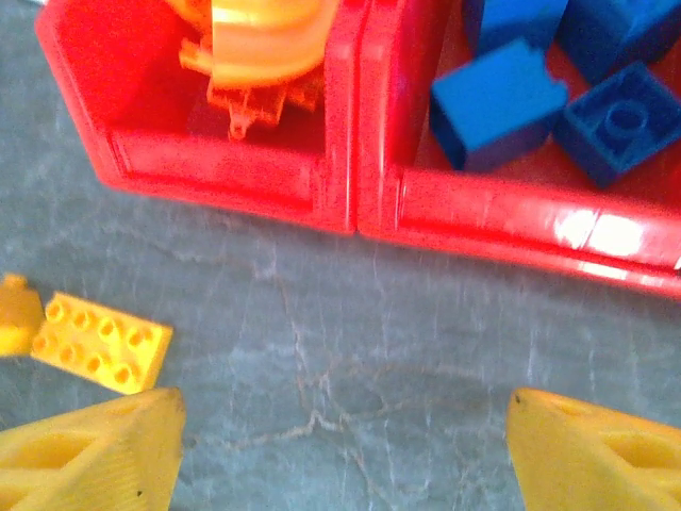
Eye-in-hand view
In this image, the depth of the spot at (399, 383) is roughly seventeen centimetres.
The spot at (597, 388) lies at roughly fifteen centimetres from the camera.
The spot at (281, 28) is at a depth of sixteen centimetres.
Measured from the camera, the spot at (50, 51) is fifteen centimetres away.
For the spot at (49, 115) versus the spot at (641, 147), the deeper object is the spot at (49, 115).
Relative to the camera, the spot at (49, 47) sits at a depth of fifteen centimetres.
